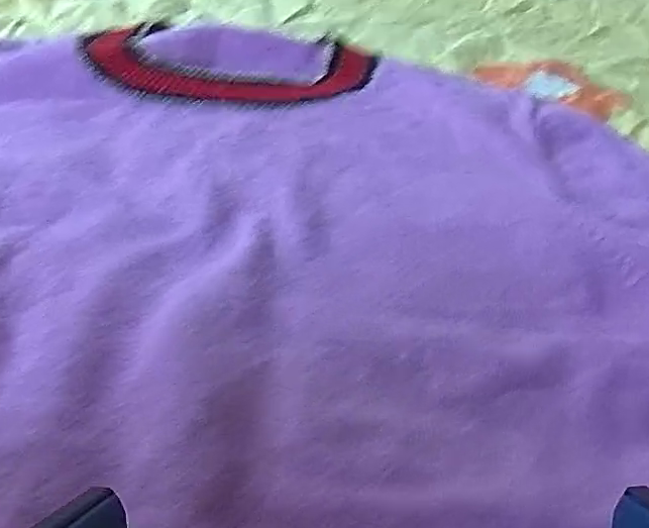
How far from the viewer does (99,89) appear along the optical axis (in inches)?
14.64

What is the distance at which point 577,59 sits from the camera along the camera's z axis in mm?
478

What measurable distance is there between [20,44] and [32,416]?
12.03 inches

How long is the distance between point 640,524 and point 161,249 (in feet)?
0.646

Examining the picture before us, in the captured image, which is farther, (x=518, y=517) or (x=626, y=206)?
(x=626, y=206)

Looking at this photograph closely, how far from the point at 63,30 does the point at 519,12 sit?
342 mm

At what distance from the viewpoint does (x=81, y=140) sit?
13.30 inches

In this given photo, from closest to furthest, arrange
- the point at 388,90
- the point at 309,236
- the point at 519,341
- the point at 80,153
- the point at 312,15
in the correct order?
the point at 519,341 → the point at 309,236 → the point at 80,153 → the point at 388,90 → the point at 312,15

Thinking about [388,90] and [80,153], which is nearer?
[80,153]

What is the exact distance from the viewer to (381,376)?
0.712ft

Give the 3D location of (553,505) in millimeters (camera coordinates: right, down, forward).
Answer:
(58, 61, 179)

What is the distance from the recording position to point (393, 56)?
0.451m

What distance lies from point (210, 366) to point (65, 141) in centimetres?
17.2

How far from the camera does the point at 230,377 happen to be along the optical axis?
21.5 centimetres

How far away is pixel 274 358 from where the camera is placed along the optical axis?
0.730ft

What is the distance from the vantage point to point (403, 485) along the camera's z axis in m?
0.185

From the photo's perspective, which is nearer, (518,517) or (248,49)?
(518,517)

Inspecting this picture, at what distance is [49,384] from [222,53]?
0.251m

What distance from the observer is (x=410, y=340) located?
23.0 centimetres

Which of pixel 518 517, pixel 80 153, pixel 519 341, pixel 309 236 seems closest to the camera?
pixel 518 517

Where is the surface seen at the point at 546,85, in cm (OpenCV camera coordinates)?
(12.8, -10.6, 42.1)

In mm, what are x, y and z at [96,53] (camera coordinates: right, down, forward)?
(-124, -115, 386)

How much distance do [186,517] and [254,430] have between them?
33 millimetres
